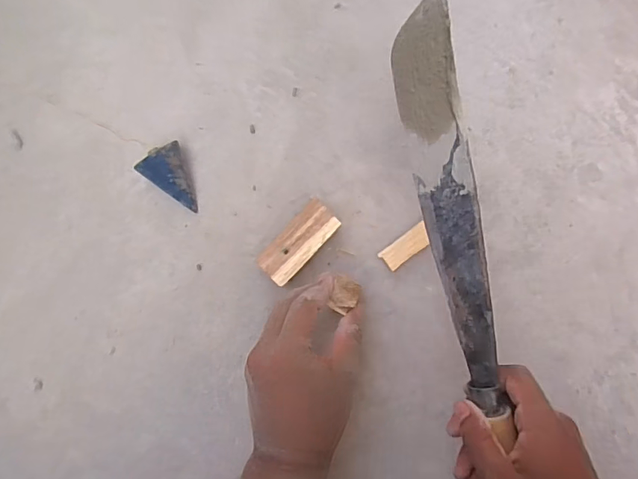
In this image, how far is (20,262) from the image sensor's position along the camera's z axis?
42.4 centimetres

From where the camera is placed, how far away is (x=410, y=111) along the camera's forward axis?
344mm

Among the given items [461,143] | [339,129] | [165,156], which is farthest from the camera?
[339,129]

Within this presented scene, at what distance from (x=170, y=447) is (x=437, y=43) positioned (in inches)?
16.31

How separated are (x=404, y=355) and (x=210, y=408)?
0.190 meters

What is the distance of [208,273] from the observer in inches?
17.27

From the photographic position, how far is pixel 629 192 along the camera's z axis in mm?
458

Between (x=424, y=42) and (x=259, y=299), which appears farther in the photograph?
(x=259, y=299)

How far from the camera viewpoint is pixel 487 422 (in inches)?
12.78

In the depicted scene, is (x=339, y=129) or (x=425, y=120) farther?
(x=339, y=129)

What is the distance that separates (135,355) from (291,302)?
194mm

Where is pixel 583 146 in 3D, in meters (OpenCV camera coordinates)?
(0.261, -0.092, 0.462)

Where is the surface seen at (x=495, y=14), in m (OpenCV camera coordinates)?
(0.178, -0.229, 0.470)

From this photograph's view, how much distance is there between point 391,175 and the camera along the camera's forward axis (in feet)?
1.461

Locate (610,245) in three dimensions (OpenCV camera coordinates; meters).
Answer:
(0.280, 0.006, 0.451)

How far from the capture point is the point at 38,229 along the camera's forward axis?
42.8cm

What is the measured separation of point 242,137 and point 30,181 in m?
0.210

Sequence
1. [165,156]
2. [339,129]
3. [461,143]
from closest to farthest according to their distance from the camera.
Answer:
[461,143] → [165,156] → [339,129]

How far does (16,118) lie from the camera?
0.437m

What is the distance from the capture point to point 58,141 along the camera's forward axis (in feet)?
1.446

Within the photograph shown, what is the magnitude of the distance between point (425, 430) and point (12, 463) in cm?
38.8

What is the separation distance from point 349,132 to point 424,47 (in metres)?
0.142

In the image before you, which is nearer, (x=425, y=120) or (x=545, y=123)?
(x=425, y=120)
